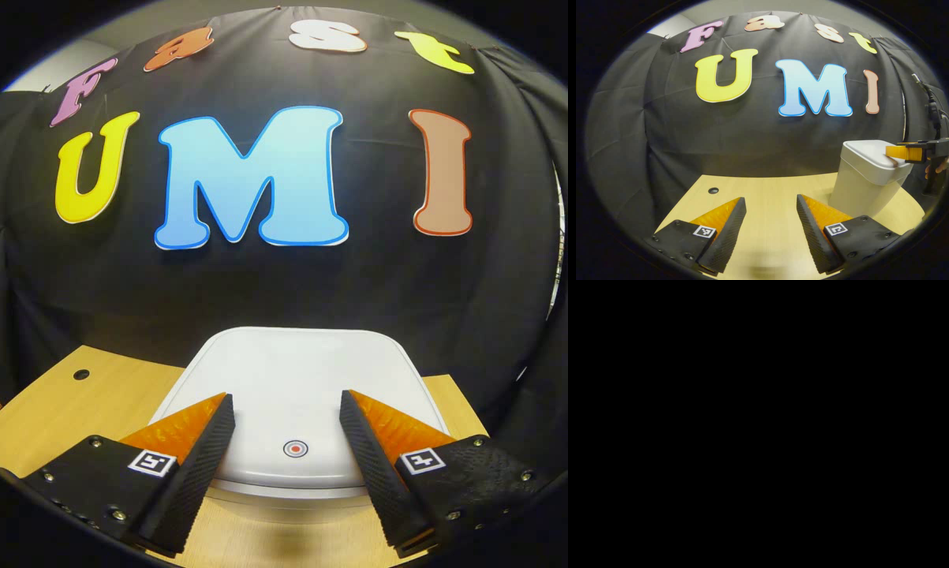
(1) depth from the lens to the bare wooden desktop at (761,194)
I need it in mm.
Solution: 524
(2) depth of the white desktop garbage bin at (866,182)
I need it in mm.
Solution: 200
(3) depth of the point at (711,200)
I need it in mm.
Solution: 480
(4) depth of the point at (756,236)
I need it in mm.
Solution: 293
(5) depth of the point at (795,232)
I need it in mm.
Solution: 298
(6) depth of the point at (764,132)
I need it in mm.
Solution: 580
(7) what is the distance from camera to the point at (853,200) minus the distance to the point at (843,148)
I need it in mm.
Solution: -83
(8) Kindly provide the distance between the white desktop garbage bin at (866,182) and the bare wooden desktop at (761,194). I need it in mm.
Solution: 447
